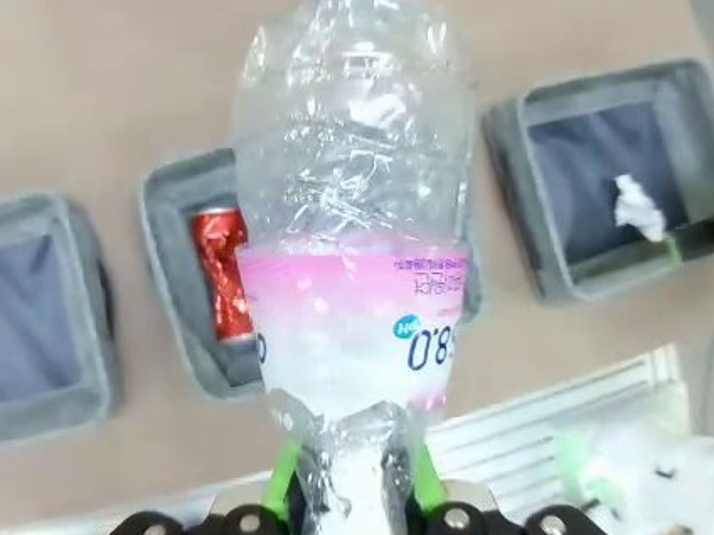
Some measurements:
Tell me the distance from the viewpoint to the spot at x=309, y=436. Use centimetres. 11.4 centimetres.
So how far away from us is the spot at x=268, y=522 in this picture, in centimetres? 10.2 centimetres.
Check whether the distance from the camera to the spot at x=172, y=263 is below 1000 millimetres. Yes.
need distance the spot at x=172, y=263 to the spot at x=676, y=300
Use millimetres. 587 millimetres.
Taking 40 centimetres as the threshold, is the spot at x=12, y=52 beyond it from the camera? Yes.
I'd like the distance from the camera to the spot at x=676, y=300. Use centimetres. 68.8 centimetres.
